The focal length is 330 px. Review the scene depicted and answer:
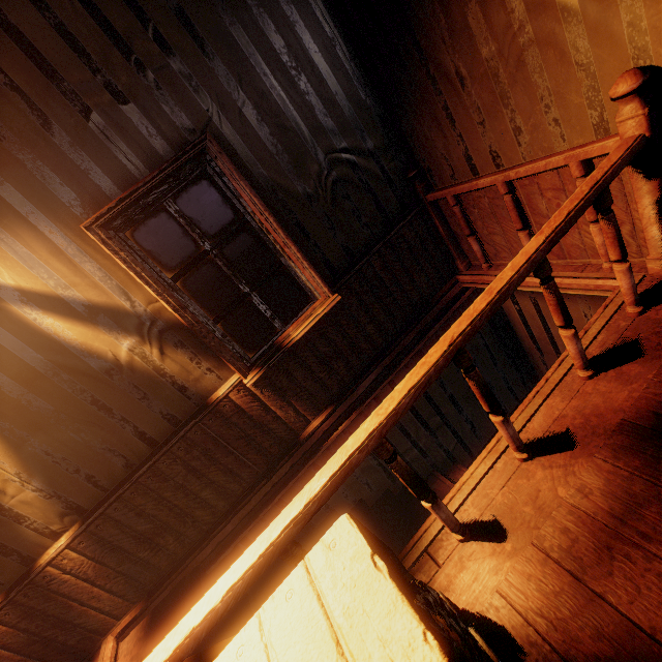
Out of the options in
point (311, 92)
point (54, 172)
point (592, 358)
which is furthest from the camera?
point (311, 92)

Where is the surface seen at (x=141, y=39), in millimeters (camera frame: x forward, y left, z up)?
(2105, 1207, 1852)

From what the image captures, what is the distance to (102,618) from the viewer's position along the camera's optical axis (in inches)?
102

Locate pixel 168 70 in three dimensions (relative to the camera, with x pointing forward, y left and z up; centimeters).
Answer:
(219, 108, 172)

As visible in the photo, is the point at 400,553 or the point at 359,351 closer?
the point at 400,553

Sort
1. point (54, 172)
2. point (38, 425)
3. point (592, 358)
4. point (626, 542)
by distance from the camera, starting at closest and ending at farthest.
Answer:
1. point (626, 542)
2. point (592, 358)
3. point (54, 172)
4. point (38, 425)

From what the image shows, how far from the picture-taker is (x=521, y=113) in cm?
208

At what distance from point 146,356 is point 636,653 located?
2.84 meters

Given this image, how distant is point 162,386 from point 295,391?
1050mm

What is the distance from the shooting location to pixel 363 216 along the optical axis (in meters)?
2.94

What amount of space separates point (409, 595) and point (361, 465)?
271 cm

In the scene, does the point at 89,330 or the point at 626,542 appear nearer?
the point at 626,542

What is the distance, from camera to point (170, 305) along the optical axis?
2.36 m

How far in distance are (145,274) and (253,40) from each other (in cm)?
183

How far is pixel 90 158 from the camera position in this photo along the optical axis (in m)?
2.10

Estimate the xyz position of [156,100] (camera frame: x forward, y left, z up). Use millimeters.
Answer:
(2191, 1154, 1524)

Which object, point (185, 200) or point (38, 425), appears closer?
point (38, 425)

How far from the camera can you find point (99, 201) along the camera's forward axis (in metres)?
2.16

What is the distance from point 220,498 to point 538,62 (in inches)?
146

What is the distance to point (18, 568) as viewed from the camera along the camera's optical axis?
2330 millimetres

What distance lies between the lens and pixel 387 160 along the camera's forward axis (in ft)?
9.65

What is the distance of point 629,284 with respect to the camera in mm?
1815

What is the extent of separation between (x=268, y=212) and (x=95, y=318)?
4.65ft
